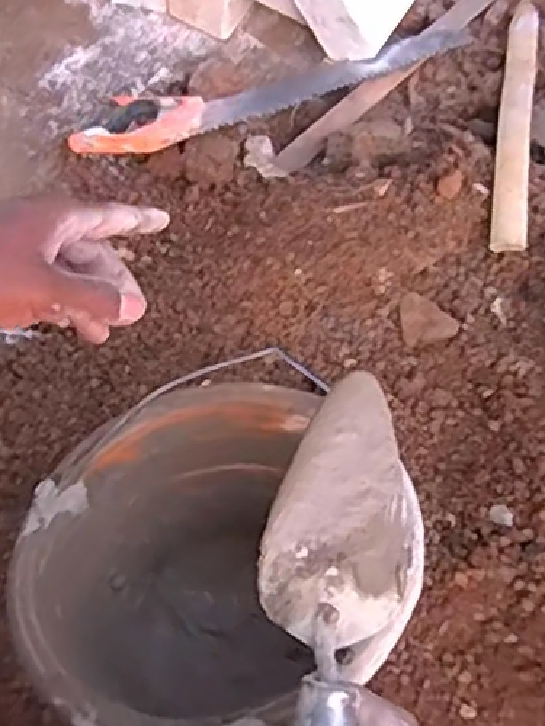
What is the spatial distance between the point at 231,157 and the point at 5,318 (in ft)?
2.258

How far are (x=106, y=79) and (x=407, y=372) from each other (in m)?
0.633

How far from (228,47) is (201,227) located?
1.145 feet

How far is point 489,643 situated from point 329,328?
1.113 feet

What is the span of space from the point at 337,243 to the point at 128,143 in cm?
28.7

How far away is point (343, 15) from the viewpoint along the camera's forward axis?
3.505 ft

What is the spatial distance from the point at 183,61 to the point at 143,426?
69.4 cm

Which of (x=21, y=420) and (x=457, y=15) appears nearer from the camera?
(x=21, y=420)

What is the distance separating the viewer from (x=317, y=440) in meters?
0.446

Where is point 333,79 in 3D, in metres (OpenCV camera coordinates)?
(0.083, -0.387, 1.111)

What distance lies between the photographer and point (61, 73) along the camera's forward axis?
1136 mm

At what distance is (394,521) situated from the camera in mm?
449

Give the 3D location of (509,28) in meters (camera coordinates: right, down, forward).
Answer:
(0.336, -0.475, 1.150)

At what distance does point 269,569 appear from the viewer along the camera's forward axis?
43.7 cm

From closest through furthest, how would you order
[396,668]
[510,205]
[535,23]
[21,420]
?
[396,668], [21,420], [510,205], [535,23]

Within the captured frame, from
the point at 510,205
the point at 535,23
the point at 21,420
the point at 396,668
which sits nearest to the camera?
the point at 396,668

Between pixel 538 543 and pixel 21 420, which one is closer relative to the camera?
pixel 538 543

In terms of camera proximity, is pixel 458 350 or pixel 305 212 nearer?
pixel 458 350

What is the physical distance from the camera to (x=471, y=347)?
0.849 meters

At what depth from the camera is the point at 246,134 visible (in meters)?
1.100

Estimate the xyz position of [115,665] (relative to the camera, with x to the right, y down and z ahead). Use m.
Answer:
(-0.111, 0.213, 0.606)

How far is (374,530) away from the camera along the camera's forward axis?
1.469 ft

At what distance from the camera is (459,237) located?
931 mm
